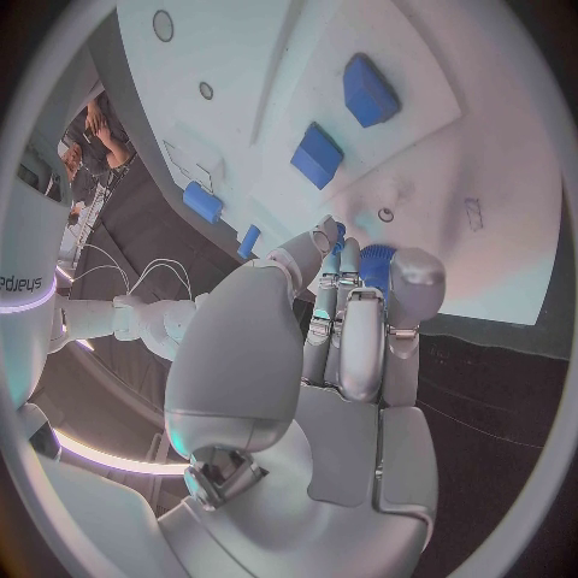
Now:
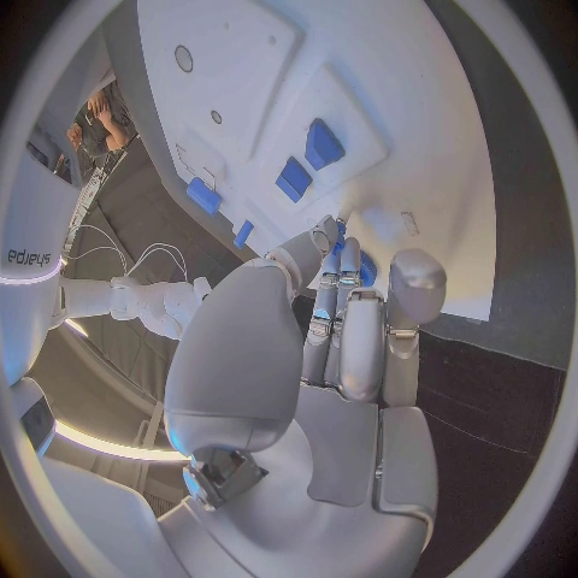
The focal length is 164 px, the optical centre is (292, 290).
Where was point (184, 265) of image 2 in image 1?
[188, 281]
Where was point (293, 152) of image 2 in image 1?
[315, 115]
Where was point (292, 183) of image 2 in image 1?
[316, 159]
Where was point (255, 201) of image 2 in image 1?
[262, 200]
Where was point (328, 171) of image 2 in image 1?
[370, 138]
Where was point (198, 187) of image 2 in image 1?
[194, 192]
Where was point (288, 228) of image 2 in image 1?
[304, 229]
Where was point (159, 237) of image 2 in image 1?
[163, 252]
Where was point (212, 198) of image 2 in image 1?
[211, 203]
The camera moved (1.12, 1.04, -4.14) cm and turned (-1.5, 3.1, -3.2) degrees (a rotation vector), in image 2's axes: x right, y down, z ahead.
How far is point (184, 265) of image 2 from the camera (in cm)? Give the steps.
Match in image 1: (188, 281)
Lens distortion: too large to triangulate
Depth by eye ≈ 104.1 cm
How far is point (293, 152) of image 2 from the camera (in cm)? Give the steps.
Match in image 1: (315, 115)
Lens distortion: too large to triangulate
Depth by eye ≈ 10.3 cm
